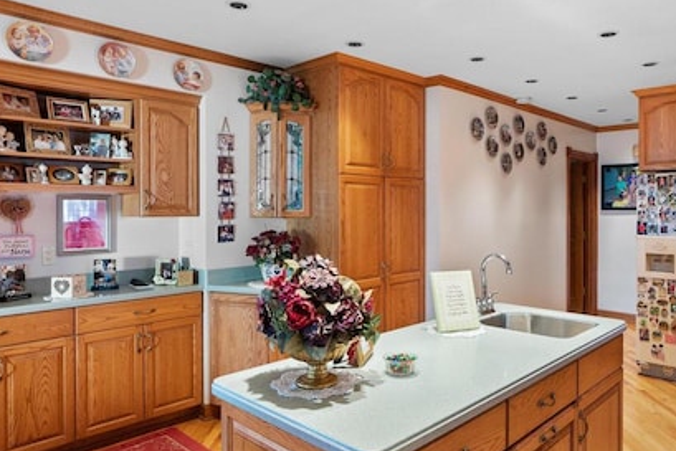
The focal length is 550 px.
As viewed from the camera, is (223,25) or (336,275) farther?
(223,25)

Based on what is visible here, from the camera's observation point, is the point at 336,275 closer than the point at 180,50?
Yes

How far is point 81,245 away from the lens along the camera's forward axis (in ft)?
12.3

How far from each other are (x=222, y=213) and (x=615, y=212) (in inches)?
191

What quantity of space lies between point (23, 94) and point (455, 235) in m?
3.13

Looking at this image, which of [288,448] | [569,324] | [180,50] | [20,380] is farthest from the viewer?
[180,50]

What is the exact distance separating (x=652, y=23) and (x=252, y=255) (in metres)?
2.93

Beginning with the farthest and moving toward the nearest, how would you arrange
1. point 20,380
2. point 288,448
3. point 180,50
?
point 180,50, point 20,380, point 288,448

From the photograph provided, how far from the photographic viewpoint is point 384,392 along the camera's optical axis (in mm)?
1637

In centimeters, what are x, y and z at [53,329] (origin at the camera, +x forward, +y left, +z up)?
(325, 157, -58)

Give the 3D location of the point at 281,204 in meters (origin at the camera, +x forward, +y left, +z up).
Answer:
(3.94, 0.39, 0.16)

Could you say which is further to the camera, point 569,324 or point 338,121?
point 338,121

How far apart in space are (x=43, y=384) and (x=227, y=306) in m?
1.09

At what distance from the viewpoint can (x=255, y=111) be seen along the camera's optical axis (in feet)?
13.2

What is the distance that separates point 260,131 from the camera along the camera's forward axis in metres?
4.02

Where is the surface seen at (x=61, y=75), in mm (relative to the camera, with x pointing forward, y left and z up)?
(3352, 1589, 878)

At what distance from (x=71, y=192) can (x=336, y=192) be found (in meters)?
1.65

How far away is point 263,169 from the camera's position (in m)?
3.99

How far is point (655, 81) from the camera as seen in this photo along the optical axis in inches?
166

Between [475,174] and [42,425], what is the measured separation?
355 cm

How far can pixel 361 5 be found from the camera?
113 inches

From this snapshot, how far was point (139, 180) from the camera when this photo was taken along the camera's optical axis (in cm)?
367

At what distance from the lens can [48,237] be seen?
11.9 feet
